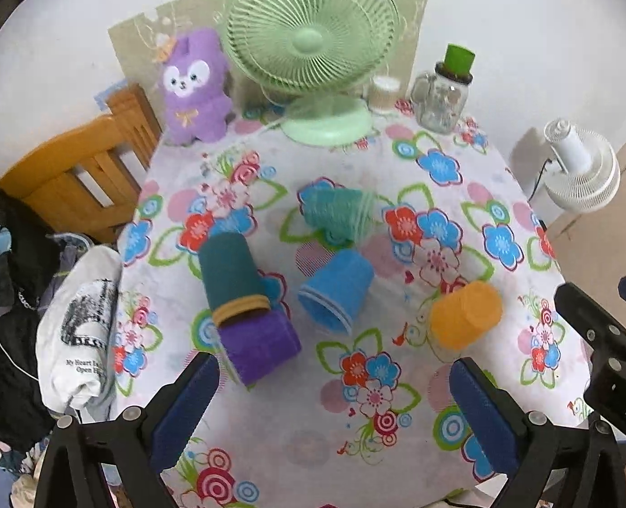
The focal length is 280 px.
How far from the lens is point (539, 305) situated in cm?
31.2

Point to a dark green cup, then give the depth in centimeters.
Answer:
(233, 280), 28.9 centimeters

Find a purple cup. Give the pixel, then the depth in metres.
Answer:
(264,342), 0.253 metres

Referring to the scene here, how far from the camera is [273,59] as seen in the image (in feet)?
0.948

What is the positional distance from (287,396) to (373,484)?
0.477 ft

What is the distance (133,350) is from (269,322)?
0.699 ft

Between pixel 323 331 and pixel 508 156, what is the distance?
886mm

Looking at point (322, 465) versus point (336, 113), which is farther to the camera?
point (336, 113)

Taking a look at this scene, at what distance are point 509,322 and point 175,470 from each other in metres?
0.482

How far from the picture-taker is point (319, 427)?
0.261 m

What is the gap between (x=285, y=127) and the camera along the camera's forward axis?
0.478 metres

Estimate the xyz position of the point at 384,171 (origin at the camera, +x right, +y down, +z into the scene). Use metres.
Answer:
(0.115, -0.137, 0.431)

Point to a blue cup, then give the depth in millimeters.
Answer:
(335, 293), 268 millimeters

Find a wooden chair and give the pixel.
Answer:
[72,177]

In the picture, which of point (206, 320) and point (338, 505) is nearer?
point (338, 505)

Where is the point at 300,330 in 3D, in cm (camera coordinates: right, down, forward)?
(-1.6, 8.9, 31.6)

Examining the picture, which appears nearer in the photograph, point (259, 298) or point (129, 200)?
point (259, 298)

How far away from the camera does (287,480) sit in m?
0.231

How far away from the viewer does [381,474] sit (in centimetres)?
22.9

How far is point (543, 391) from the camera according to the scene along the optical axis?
251 millimetres

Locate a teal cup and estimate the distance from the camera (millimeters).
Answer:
[337, 214], 325 millimeters

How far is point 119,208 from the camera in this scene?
2.199ft
